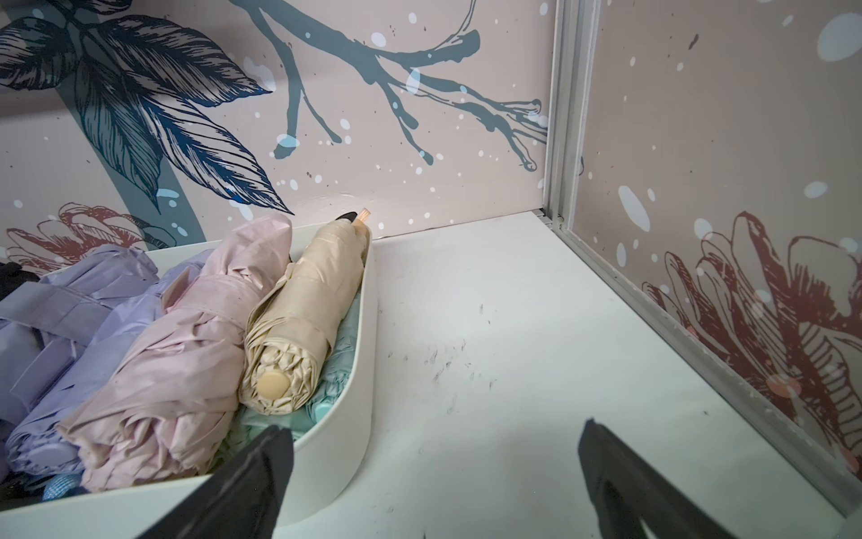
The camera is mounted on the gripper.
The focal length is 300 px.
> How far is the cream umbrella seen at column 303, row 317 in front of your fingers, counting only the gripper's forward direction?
8cm.
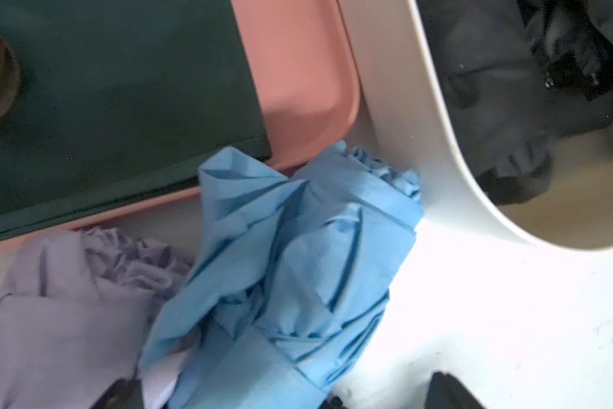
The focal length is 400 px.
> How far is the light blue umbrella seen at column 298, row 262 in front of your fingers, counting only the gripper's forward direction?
4cm.
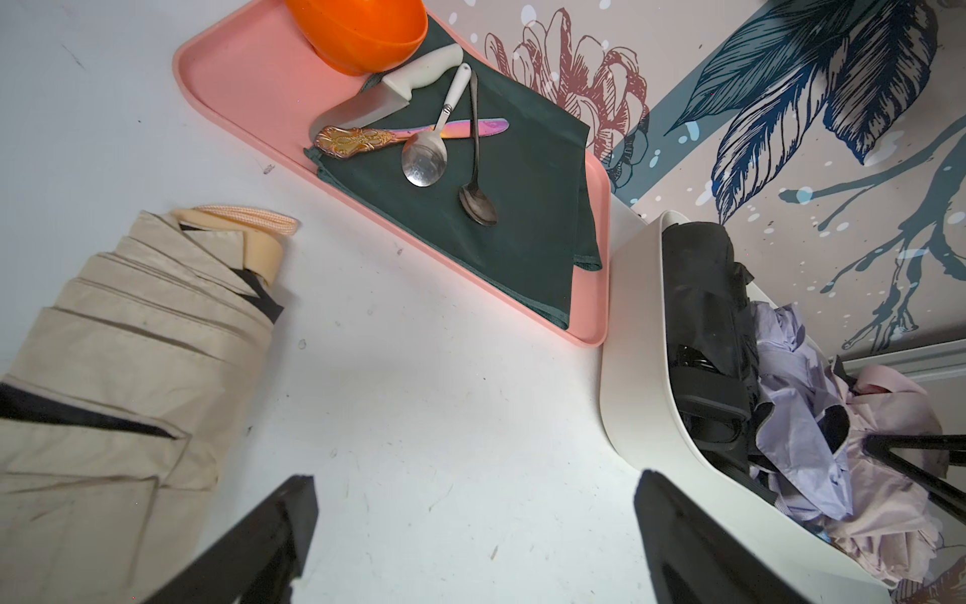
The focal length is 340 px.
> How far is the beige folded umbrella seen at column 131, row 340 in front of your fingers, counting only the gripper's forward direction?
4cm.
